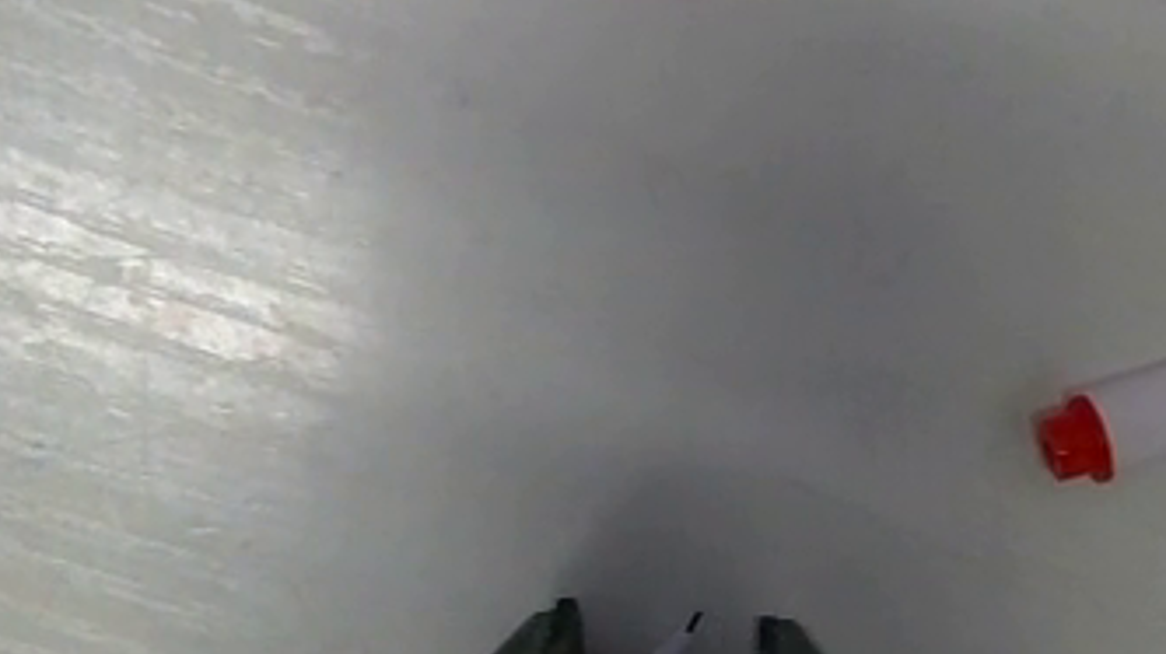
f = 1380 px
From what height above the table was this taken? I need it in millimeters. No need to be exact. 137
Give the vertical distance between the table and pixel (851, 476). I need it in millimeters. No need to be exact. 0
